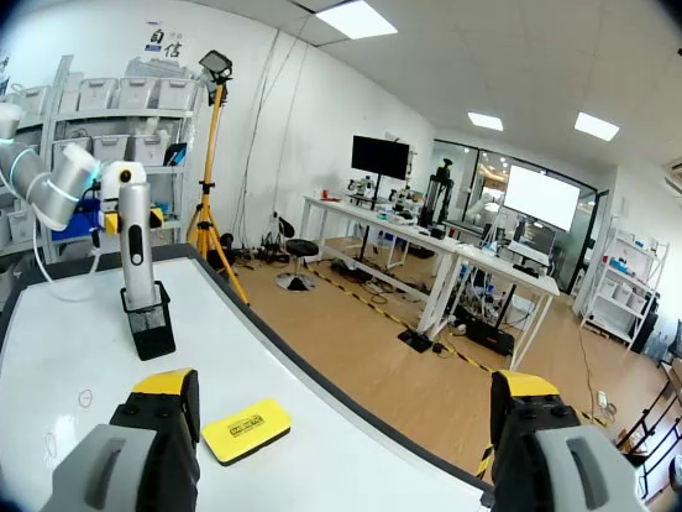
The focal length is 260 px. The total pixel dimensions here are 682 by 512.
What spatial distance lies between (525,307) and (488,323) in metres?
0.54

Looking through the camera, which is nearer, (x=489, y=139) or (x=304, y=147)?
(x=304, y=147)

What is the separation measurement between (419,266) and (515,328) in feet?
5.55

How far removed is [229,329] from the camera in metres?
0.45

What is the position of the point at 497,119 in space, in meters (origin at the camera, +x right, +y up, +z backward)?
(2.642, 2.347, -3.402)

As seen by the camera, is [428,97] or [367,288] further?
[428,97]

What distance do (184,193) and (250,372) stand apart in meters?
1.81

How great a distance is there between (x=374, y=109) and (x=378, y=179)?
189.5cm

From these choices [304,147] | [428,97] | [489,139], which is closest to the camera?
[304,147]

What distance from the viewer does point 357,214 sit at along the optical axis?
2.13 metres

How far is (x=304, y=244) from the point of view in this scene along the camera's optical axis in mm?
2237

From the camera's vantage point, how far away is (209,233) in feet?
5.87

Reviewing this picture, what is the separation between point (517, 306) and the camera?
2210mm

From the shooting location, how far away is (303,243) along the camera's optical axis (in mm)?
2249

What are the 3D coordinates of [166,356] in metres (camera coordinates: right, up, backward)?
(-0.286, -0.162, -0.331)

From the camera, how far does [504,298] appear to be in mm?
2566

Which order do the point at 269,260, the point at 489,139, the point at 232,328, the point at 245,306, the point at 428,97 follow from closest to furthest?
the point at 232,328
the point at 245,306
the point at 269,260
the point at 428,97
the point at 489,139

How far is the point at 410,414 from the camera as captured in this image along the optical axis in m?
1.16

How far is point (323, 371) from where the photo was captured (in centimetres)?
139.2

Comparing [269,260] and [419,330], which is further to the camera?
[269,260]

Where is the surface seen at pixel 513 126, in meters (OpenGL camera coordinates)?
(3.004, 2.292, -3.417)

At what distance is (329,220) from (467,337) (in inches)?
99.82

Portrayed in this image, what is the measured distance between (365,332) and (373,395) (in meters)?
0.61
